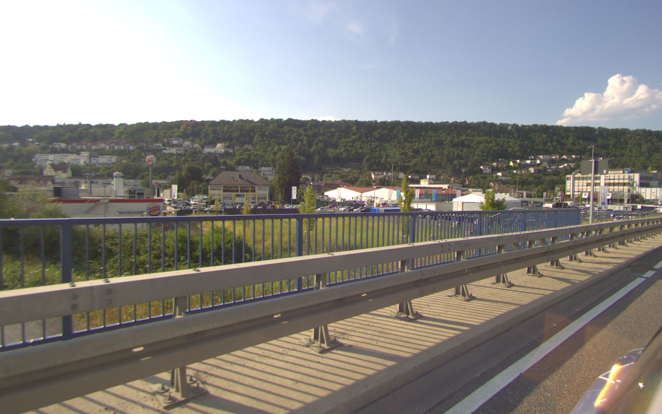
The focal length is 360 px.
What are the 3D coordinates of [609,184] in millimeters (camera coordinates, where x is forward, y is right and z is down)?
(70020, 54051, -4154)

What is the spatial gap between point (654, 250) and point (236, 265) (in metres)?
19.4

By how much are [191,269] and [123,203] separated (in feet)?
104

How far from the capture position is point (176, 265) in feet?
72.2

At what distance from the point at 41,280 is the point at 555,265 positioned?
18332mm

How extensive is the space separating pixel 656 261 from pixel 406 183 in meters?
15.9

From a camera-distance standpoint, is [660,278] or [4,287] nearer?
[660,278]

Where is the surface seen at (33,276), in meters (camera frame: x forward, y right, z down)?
(14.67, -12.42, 2.79)

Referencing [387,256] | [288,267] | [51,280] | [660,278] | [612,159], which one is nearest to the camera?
[660,278]

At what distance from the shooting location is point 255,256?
76.1 ft

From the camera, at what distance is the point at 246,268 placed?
840 inches

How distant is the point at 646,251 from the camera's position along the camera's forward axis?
1069 cm

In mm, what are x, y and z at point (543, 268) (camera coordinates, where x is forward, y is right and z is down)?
(7500, 4422, 1227)

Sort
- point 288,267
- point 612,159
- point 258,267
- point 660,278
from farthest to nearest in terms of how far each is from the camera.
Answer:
1. point 258,267
2. point 288,267
3. point 612,159
4. point 660,278

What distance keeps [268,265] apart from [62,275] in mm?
10170

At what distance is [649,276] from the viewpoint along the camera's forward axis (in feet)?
24.3

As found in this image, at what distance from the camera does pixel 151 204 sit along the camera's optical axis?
48727 millimetres

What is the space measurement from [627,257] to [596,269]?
2613 millimetres

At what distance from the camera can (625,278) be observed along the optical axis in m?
7.28

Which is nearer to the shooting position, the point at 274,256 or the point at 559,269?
the point at 559,269

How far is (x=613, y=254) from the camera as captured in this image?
9.83m

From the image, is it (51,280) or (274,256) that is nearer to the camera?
(51,280)

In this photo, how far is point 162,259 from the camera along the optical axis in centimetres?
2289
